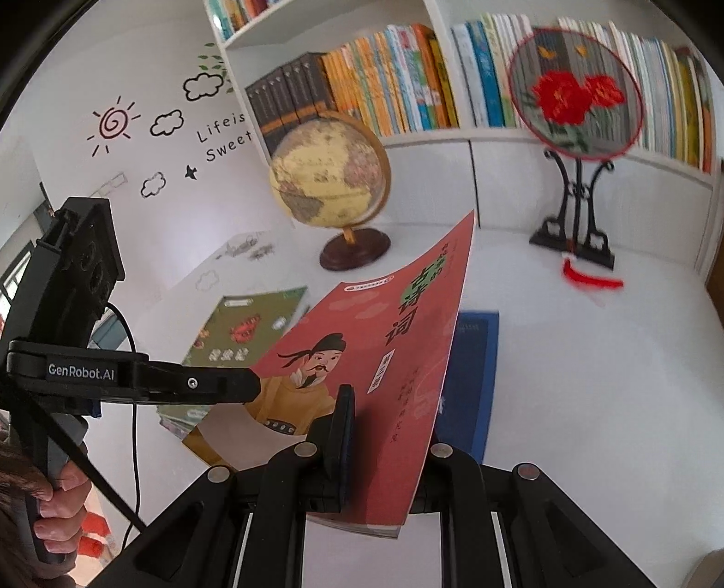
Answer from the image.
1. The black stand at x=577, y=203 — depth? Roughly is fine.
32 cm.
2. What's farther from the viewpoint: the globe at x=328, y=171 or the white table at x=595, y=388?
The globe.
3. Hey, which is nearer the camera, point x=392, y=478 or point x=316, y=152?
Point x=392, y=478.
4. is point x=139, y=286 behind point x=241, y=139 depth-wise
Nope.
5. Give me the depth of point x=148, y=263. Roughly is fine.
125 cm.
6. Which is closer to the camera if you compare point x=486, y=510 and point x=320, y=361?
Point x=486, y=510.
